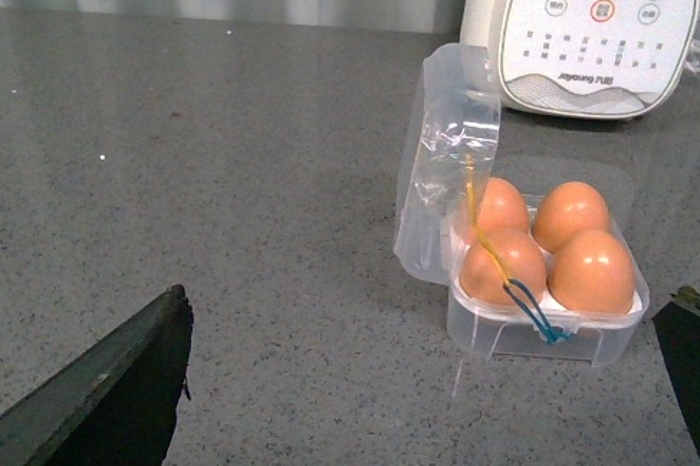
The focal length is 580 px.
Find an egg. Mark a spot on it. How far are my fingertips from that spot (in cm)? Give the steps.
Where the fingertips would meet: at (423, 308), depth ≈ 10.2 cm
Egg: at (592, 278), depth ≈ 27.3 cm
Forward = object depth - fingertip depth = 27.3 - 10.2 = 17.1 cm
Right of the fingertips ≈ 9.6 cm
Down from the fingertips ≈ 2.2 cm
Total distance = √(forward² + right² + down²) = √(17.1² + 9.6² + 2.2²) = 19.7 cm
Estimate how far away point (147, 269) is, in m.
0.34
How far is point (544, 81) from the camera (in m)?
0.50
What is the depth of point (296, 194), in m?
0.42
